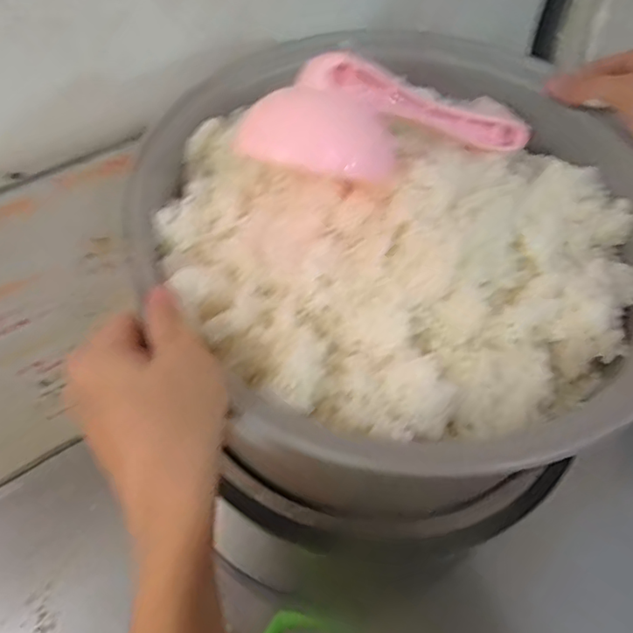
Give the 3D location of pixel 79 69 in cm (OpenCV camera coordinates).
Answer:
(-18.1, -18.8, 41.4)

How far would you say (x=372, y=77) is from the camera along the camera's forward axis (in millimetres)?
335

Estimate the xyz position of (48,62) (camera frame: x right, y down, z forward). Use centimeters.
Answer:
(-20.0, -18.9, 40.2)

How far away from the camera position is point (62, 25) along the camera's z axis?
1.271 feet

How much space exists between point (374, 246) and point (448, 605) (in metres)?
0.585

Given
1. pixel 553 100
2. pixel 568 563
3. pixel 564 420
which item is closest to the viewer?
pixel 564 420

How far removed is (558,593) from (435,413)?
1.865ft

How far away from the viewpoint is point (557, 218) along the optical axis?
1.260 ft

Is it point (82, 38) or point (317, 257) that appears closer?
point (317, 257)

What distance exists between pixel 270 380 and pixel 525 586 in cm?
61.0

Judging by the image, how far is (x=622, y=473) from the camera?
731mm

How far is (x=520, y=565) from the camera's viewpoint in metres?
0.735

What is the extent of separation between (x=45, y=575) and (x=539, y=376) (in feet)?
1.969

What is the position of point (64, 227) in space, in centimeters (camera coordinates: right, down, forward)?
(-23.3, -8.2, 49.5)

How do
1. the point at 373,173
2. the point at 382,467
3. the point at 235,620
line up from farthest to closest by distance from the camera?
1. the point at 235,620
2. the point at 373,173
3. the point at 382,467

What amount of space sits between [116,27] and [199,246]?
18.3cm

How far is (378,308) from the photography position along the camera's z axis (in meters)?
0.327

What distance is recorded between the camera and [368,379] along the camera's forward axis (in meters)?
0.315

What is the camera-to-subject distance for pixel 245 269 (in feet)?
1.154

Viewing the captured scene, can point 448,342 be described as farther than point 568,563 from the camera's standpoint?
No

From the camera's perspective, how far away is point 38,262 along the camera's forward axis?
50.2cm

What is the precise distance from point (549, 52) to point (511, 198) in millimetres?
247

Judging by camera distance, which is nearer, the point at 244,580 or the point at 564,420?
the point at 564,420
